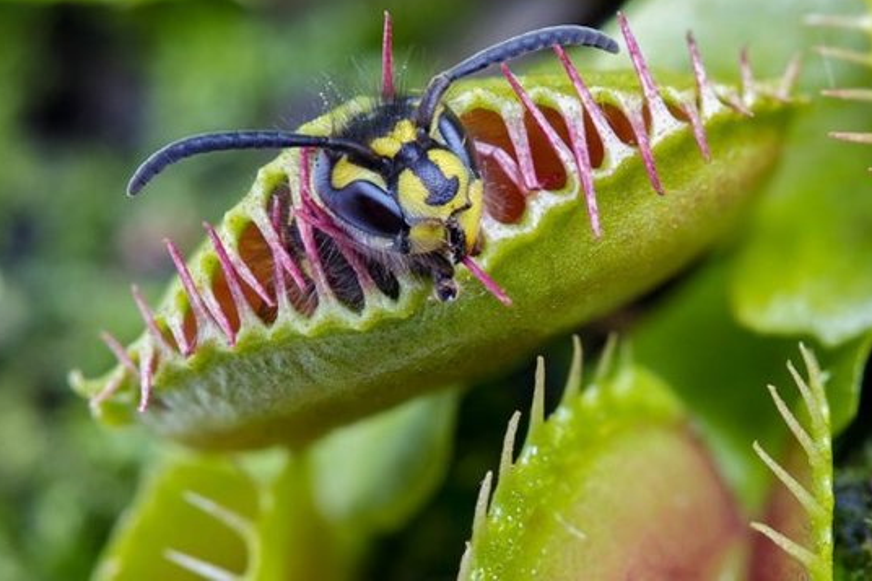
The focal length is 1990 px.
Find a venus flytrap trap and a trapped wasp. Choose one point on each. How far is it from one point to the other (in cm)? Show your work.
Venus flytrap trap: pixel (381, 321), depth ≈ 4.6 cm
Trapped wasp: pixel (396, 168), depth ≈ 4.4 cm
Gap in the image plane ≈ 0.3 cm
Depth gap = 4.6 - 4.4 = 0.2 cm
Distance = √(gap in the image plane² + depth gap²) = √(0.3² + 0.2²) = 0.4 cm
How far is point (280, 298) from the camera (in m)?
0.046
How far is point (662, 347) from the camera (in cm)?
6.0
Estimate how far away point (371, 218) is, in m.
0.044
